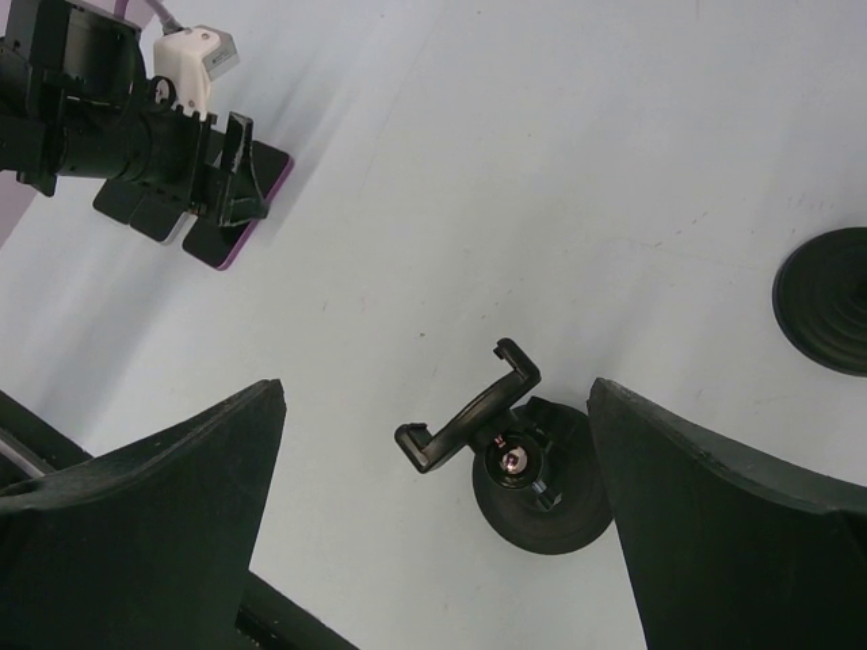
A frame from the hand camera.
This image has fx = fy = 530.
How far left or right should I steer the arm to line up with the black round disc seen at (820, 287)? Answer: 10.9 in to the right.
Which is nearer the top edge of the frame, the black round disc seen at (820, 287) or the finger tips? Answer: The black round disc seen at (820, 287).
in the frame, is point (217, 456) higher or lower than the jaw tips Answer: Lower.
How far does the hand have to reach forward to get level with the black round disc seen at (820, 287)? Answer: 7.1 in.
